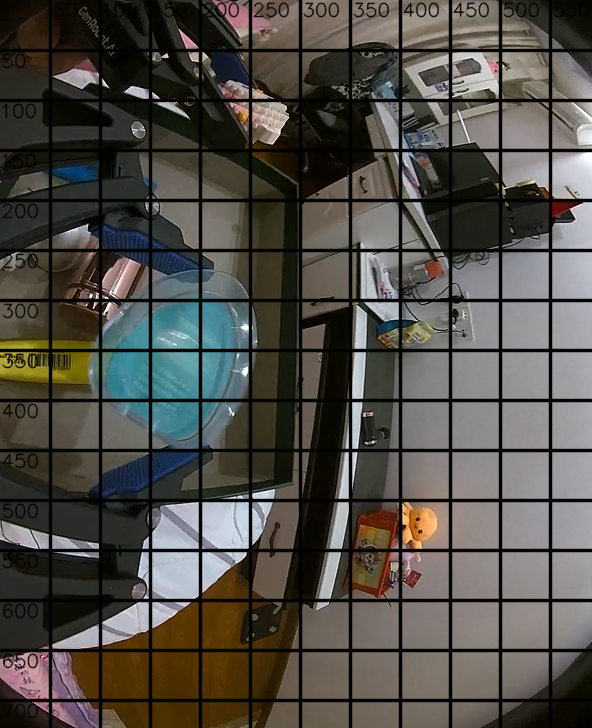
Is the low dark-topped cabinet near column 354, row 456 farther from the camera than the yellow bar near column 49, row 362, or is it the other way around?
The low dark-topped cabinet.
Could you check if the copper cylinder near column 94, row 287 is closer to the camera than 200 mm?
Yes.
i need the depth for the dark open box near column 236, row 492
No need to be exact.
~158 mm.
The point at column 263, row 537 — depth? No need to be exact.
~955 mm.
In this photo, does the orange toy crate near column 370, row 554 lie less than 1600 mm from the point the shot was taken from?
Yes.
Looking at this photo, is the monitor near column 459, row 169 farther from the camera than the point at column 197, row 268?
Yes.
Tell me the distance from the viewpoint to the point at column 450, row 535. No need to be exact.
~838 mm.
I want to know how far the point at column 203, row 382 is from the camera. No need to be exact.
~114 mm.
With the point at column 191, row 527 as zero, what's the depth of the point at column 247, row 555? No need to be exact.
~791 mm.
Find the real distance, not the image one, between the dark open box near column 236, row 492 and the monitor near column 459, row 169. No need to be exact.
~1721 mm.
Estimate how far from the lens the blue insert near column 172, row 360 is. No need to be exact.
~105 mm.
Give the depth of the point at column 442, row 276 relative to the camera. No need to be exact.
~1192 mm.
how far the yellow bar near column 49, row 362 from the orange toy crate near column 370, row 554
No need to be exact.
~1085 mm.
